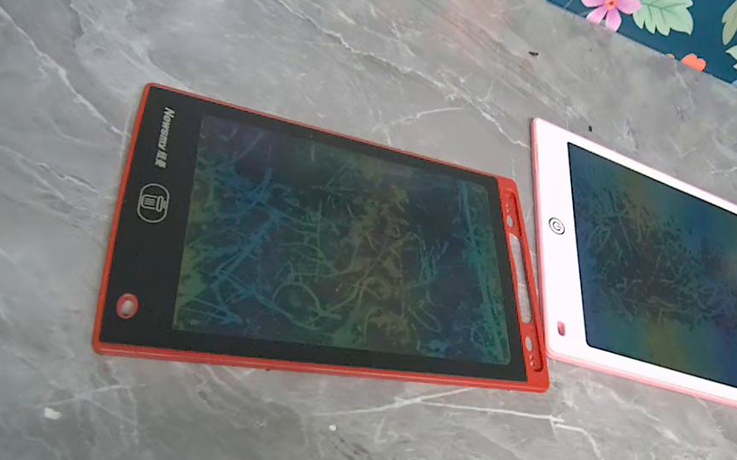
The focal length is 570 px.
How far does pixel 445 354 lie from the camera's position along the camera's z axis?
295 millimetres

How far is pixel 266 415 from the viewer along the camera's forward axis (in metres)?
0.26

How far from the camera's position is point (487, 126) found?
1.345 ft

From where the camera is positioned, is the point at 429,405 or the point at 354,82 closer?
the point at 429,405

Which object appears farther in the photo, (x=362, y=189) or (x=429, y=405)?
(x=362, y=189)

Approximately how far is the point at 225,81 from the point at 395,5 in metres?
0.15

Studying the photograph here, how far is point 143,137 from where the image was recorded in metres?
0.32

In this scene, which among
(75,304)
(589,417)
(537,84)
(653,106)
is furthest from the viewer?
(653,106)

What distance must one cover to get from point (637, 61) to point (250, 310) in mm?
440

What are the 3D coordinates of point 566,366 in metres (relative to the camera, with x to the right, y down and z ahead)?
(0.117, 0.075, 0.317)

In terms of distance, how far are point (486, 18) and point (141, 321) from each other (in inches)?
13.81

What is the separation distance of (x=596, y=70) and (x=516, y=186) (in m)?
0.18

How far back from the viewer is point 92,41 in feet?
1.13

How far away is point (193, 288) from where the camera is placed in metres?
0.28

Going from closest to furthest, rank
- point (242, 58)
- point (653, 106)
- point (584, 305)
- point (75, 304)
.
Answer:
point (75, 304) → point (584, 305) → point (242, 58) → point (653, 106)

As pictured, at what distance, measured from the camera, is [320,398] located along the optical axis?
269 millimetres

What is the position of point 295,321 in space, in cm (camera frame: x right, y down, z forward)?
(-3.3, 4.2, 28.3)

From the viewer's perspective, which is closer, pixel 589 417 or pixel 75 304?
pixel 75 304

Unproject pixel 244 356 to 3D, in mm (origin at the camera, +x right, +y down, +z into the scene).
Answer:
(-53, 54, 267)

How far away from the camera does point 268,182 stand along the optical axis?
12.76 inches

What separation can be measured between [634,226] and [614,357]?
11.6 centimetres

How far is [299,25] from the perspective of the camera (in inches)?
15.88

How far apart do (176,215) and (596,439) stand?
24.4cm
